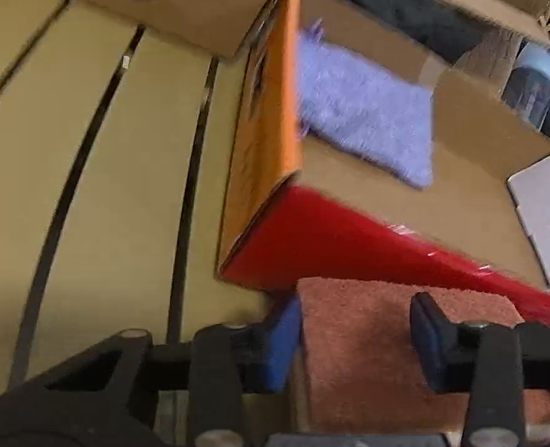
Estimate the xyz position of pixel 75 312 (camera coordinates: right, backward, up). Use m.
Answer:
(-0.080, -0.172, -0.036)

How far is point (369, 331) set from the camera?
15.2cm

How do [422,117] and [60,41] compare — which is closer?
[60,41]

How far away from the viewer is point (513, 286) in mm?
209

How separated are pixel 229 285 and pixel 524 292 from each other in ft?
0.481

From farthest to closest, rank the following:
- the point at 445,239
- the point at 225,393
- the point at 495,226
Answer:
1. the point at 495,226
2. the point at 445,239
3. the point at 225,393

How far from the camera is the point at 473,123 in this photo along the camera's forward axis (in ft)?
1.325

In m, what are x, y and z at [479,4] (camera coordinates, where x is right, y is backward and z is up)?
(0.228, -0.458, 0.253)

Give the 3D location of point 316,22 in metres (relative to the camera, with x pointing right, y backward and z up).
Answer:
(0.028, -0.337, 0.154)

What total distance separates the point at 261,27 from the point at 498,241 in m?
0.264

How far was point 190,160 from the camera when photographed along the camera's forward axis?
25.3cm

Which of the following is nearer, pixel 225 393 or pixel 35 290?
pixel 225 393

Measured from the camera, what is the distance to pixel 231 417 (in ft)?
0.231

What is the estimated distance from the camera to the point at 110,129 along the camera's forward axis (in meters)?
0.237

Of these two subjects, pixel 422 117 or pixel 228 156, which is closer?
pixel 228 156

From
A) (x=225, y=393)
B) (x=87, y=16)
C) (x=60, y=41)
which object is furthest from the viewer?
(x=87, y=16)

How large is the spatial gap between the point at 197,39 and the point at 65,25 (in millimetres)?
96

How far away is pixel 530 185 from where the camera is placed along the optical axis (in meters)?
0.430

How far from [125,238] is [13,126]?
0.271 feet

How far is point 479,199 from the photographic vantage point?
402mm

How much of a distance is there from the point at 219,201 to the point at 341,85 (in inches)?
5.27

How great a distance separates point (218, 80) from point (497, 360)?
0.277 m

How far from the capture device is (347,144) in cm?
32.0
